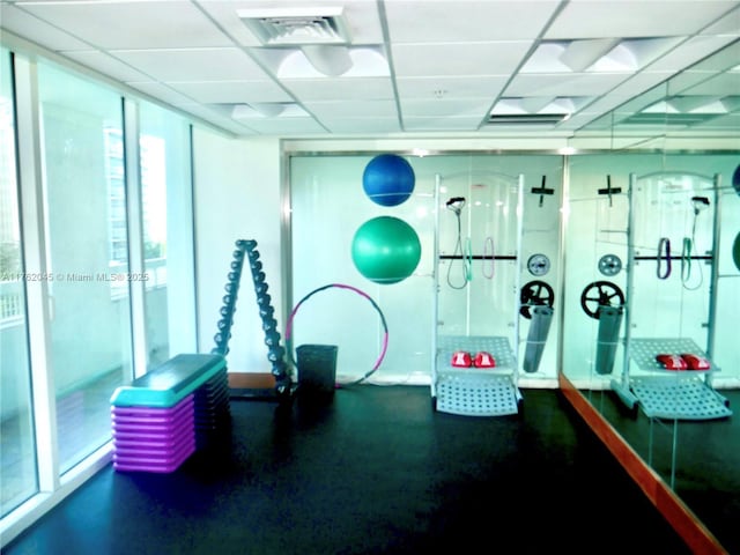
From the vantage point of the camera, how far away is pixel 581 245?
5.32 m

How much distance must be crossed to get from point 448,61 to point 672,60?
124cm

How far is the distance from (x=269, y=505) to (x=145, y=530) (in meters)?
0.71

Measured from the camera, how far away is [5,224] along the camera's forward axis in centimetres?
295

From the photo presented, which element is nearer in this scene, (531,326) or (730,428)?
(730,428)

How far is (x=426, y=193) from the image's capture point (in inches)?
216

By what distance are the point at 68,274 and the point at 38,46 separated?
4.97 feet

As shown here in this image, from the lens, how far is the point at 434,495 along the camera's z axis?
3379mm

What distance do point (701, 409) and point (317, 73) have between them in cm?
306

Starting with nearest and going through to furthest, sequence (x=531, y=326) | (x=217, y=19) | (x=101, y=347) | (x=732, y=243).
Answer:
(x=217, y=19), (x=732, y=243), (x=101, y=347), (x=531, y=326)

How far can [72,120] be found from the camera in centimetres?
366

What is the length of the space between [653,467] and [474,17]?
287 centimetres

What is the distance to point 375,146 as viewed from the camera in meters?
5.51

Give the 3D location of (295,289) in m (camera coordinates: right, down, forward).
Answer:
(-0.81, 0.13, 5.73)

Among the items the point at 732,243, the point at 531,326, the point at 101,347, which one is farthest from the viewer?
the point at 531,326

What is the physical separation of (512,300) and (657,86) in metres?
2.60

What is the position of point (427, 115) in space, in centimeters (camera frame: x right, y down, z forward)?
(47, -134, 436)

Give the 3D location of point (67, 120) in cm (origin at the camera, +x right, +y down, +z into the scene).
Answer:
(-206, -107, 361)

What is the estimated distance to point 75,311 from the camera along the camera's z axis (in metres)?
3.71

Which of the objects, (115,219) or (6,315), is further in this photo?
(115,219)

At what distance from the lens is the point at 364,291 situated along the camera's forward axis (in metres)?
5.66

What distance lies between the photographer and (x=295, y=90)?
3572mm

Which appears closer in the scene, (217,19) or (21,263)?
(217,19)
